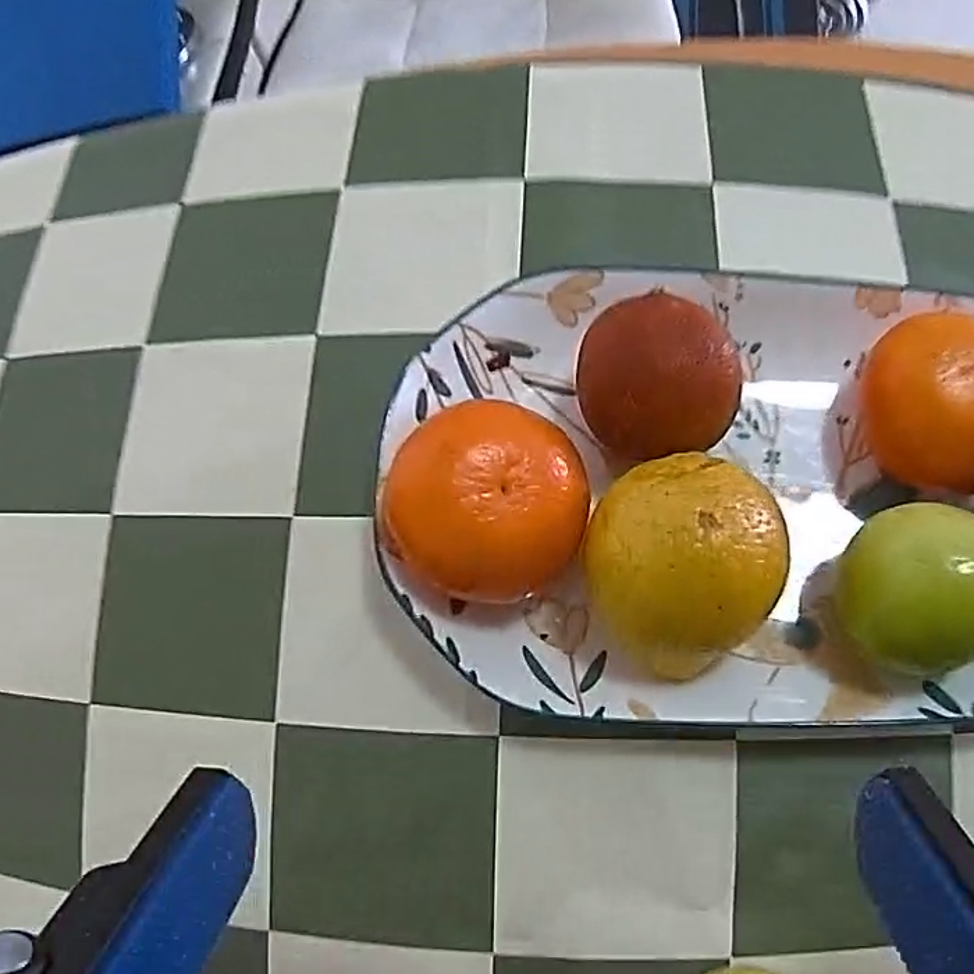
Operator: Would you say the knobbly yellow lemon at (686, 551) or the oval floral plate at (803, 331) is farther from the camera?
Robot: The oval floral plate.
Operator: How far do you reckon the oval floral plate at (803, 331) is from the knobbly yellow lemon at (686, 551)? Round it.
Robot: 12 cm.
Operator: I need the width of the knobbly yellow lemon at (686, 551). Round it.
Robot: 6 cm.
